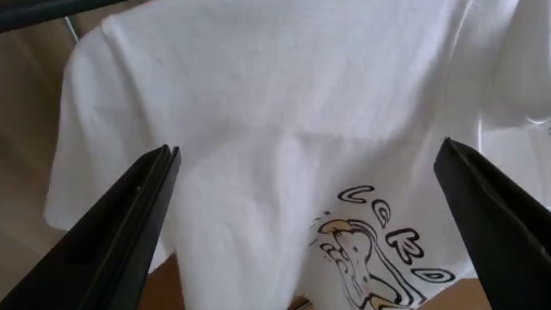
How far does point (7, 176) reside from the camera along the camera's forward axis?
30.83 inches

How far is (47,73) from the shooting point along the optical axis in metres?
0.67

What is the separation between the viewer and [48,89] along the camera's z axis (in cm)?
69.5

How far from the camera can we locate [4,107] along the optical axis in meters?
0.67

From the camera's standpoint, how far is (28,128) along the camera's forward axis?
28.79 inches

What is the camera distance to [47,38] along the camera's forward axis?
62.6cm

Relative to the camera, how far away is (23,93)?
0.67 meters
